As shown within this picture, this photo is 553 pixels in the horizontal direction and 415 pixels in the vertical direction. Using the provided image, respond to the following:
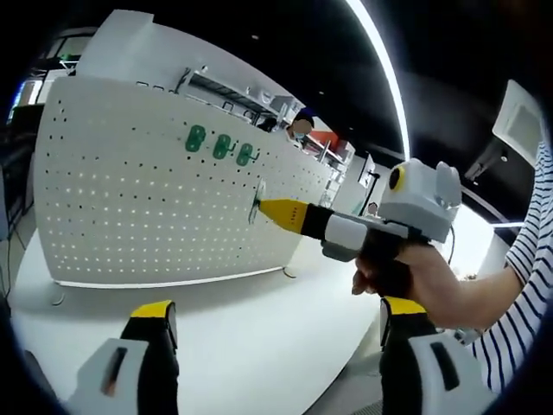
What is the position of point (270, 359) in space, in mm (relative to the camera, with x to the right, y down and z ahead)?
(-13, 276, 273)

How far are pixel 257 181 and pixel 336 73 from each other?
9.388 feet

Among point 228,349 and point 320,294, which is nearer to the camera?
point 228,349

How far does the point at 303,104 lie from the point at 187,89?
2.449 meters

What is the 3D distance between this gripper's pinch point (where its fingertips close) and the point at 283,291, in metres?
0.415

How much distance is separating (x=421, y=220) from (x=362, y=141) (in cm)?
524.5

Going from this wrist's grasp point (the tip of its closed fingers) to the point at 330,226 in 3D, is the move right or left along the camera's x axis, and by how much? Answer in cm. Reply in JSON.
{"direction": "right", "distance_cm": 4.2}

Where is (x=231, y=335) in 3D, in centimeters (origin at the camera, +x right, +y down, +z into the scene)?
(-9.2, 23.5, 29.8)

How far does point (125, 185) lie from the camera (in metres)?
0.205

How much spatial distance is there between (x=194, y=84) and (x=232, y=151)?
8.398ft

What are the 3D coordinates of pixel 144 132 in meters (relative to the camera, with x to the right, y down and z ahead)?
(-0.192, -0.120, 0.192)

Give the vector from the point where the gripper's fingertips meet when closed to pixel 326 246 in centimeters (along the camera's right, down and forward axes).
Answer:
(4.4, -2.4, 2.8)

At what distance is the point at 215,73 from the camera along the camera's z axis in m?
1.995

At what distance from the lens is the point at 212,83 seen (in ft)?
5.899

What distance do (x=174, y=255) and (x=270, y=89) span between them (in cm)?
334.0

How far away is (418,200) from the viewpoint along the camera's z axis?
0.116 meters

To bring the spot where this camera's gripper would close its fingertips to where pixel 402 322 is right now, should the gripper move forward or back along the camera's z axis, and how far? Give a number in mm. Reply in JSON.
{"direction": "back", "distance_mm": 59}

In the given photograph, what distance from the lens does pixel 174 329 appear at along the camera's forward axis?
8.1 centimetres

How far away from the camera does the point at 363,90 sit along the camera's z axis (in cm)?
223.1

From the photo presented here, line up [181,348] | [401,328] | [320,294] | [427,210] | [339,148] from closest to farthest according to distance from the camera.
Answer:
[401,328] → [427,210] → [181,348] → [320,294] → [339,148]

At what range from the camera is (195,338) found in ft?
0.835

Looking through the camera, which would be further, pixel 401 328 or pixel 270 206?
pixel 270 206

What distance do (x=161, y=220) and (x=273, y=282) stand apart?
0.375 meters

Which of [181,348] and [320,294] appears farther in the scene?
[320,294]

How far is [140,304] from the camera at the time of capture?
25.1 centimetres

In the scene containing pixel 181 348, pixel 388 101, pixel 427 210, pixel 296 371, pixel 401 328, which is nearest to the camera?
pixel 401 328

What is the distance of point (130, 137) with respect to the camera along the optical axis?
0.180 meters
